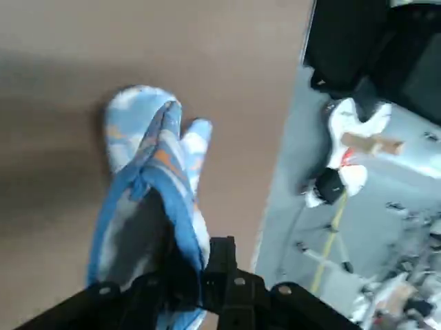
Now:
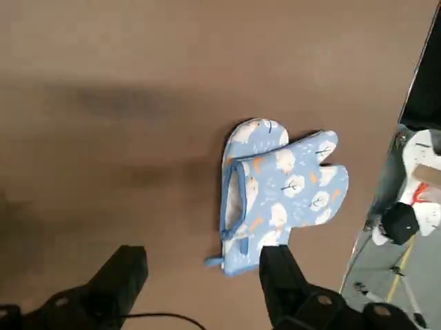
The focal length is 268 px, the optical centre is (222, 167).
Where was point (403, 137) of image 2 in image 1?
[329, 107]
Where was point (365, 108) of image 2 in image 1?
[257, 76]
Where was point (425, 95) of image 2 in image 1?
[338, 66]
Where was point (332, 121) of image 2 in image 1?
[224, 88]
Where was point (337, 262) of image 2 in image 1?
[250, 222]
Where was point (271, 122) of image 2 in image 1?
[154, 89]
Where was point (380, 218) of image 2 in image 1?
[315, 182]
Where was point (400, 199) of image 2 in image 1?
[328, 165]
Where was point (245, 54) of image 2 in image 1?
[115, 19]
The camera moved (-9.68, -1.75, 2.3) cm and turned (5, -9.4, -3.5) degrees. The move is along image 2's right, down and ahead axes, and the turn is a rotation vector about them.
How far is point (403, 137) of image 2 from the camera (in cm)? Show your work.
Same point in image 1: (329, 107)
Lens distortion: small
With the camera's turn undone = (329, 107) rotated by (-5, 9.4, 3.5) degrees = (385, 136)
Parallax in x = 385 - 403 = -18 px
Pixels from centre = 385 - 222 = 163 px
Depth = (focal length * move right - pixels from centre * move ahead) / parallax = (268 * (-9.68) - 163 * 2.3) / (-18) = (-2594.24 - 374.9) / (-18) = -2969.14 / (-18) = 165.0 cm
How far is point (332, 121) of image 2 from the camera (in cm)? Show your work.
Same point in image 1: (224, 88)
Lens distortion: small
With the camera's turn undone = (224, 88) rotated by (-5, 9.4, 3.5) degrees = (272, 113)
Parallax in x = 272 - 332 = -60 px
Pixels from centre = 272 - 222 = 50 px
Depth = (focal length * move right - pixels from centre * move ahead) / parallax = (268 * (-9.68) - 50 * 2.3) / (-60) = (-2594.24 - 115) / (-60) = -2709.24 / (-60) = 45.2 cm
